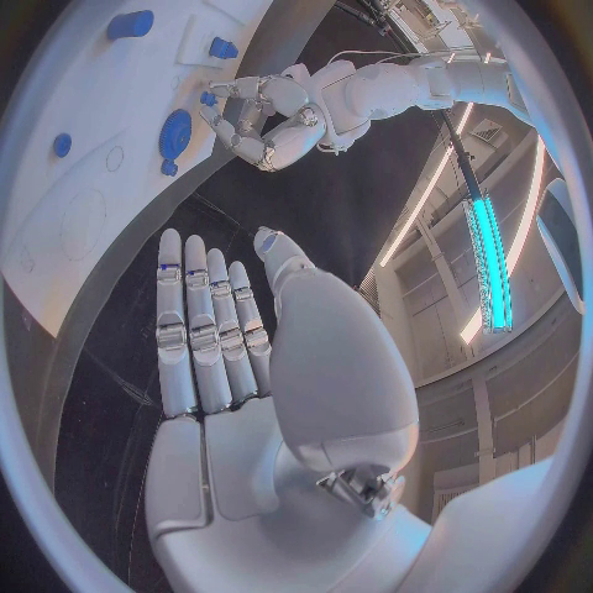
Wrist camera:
Question: Which of pixel (418,268) and the gear @ (174,135) is at the greater distance from the camera?
Answer: Pixel (418,268).

Question: Which object has the greater depth, pixel (398,323) or pixel (360,151)?
Answer: Pixel (398,323).

Question: Estimate depth: pixel (408,246).
Answer: 94.3 inches.

